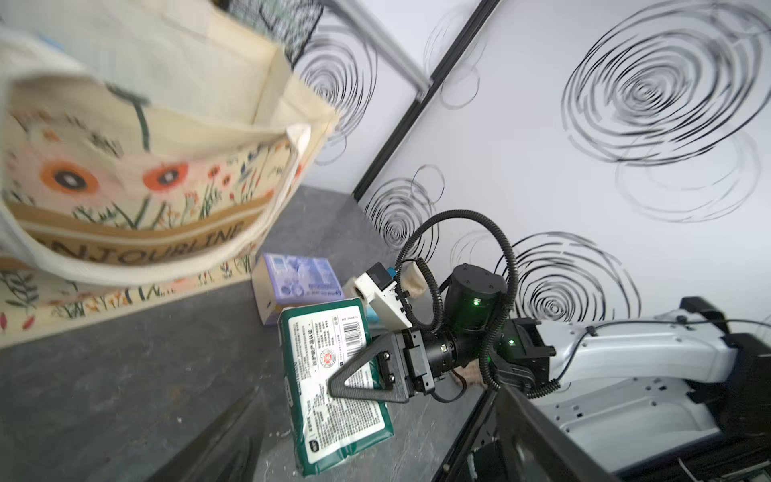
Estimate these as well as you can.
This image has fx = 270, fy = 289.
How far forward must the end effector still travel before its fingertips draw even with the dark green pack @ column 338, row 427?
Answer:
9.4cm.
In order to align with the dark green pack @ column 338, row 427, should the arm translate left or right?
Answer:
Left.
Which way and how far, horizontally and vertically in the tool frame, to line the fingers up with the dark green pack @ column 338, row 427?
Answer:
4.2cm to the left, 17.5cm down.
